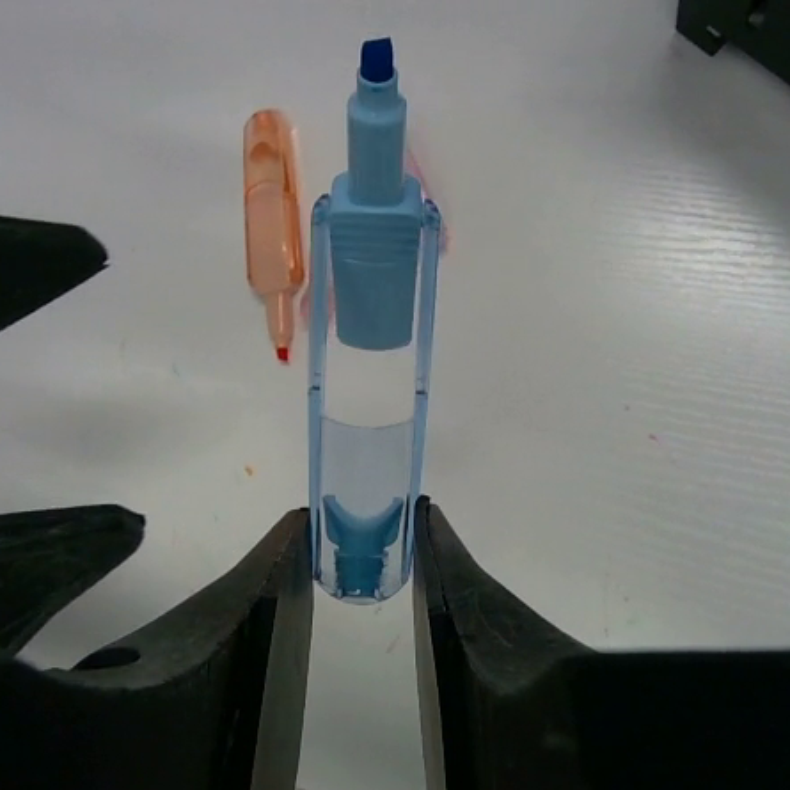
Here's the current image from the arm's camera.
camera proximity the orange marker seen at 276,270 vs the blue marker seen at 375,235 ... blue marker
true distance the blue marker seen at 375,235 to the orange marker seen at 276,270 (cm) ... 19
the orange marker seen at 276,270 actual length (cm) ... 12
